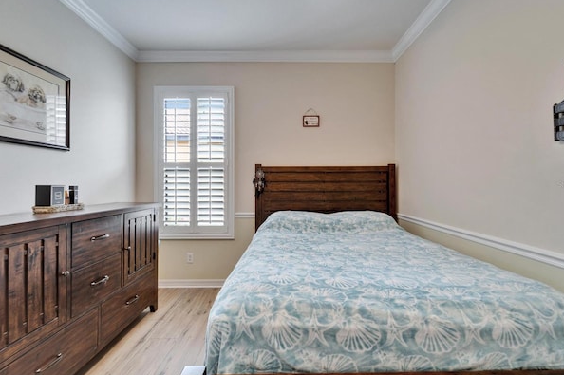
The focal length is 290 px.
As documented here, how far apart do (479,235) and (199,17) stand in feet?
9.39

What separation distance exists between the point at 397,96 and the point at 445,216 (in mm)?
1616

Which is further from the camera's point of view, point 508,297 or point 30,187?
point 30,187

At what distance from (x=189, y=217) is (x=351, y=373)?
2.76 meters

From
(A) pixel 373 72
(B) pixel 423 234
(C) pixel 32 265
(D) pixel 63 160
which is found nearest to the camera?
(C) pixel 32 265

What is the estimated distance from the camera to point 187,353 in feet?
6.70

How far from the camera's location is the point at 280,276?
4.24 feet

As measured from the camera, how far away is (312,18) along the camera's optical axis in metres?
2.59

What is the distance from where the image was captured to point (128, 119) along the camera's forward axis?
3249 mm

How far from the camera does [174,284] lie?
11.1 feet

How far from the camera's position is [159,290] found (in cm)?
329

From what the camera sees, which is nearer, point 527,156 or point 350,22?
point 527,156

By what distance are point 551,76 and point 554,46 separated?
0.14 meters

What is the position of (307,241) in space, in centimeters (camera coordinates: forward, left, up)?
(223, -20, -42)

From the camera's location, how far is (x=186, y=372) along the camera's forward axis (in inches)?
37.0

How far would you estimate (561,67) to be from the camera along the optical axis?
131 cm

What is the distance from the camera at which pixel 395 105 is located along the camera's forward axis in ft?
10.9

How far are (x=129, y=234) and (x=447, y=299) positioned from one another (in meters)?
2.16

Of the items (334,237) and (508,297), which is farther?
(334,237)

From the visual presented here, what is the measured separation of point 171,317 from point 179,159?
5.54 feet

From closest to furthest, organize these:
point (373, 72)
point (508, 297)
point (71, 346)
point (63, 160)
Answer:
point (508, 297)
point (71, 346)
point (63, 160)
point (373, 72)

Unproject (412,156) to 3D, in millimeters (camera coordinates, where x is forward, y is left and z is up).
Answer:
(2876, -1318, 317)

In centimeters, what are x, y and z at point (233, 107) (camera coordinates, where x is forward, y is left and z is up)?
(335, 57, 93)
